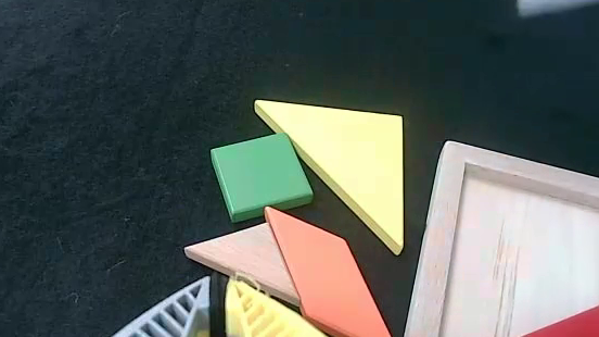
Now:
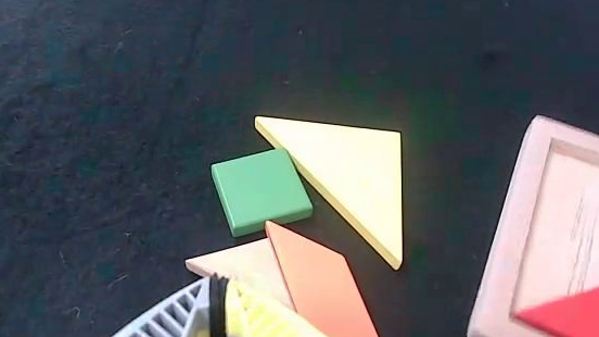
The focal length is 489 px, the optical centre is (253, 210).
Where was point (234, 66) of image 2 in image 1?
[234, 49]
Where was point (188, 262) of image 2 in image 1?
[187, 249]
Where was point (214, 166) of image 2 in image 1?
[213, 151]
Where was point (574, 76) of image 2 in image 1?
[579, 59]
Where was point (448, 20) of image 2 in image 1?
[452, 1]
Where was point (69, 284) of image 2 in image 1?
[68, 270]
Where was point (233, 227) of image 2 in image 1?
[232, 213]
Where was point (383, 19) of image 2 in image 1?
[385, 0]
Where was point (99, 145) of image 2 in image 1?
[96, 129]
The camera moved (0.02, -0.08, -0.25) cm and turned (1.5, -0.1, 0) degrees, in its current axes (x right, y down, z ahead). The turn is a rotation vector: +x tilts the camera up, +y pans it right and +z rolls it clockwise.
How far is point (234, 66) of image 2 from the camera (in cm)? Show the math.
In image 1: (234, 49)
Lens distortion: small
Without the rotation = (234, 49) rotated by (-1.5, 0.1, 0) degrees = (235, 63)
Shift in y = 63 - 66 = -3 px, too small to triangulate
Depth ~ 25.8 cm
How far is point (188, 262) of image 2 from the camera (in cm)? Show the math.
In image 1: (187, 249)
Lens distortion: small
Without the rotation = (187, 249) rotated by (-1.5, 0.1, 0) degrees = (188, 262)
Shift in x = 188 - 188 = 0 px, too small to triangulate
Depth ~ 19.0 cm
